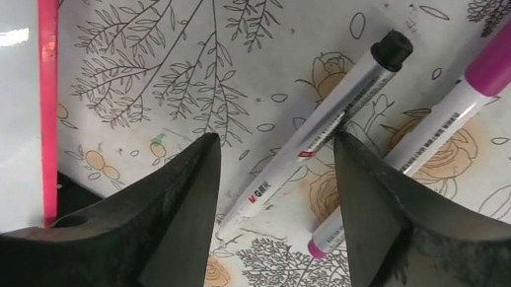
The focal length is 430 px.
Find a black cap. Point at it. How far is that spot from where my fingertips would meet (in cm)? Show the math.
Where the fingertips would meet: at (277, 144), depth: about 14.9 cm
Black cap: at (391, 51), depth: about 12.0 cm
Forward = object depth - fingertip depth = 12.0 - 14.9 = -2.9 cm
Right of the fingertips: about 3.2 cm
Down from the fingertips: about -3.0 cm
Total distance = sqrt(forward^2 + right^2 + down^2) = sqrt((-2.9)^2 + 3.2^2 + (-3.0)^2) = 5.3 cm
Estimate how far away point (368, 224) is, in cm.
9.3
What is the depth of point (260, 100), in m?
0.154
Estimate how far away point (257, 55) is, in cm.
14.5
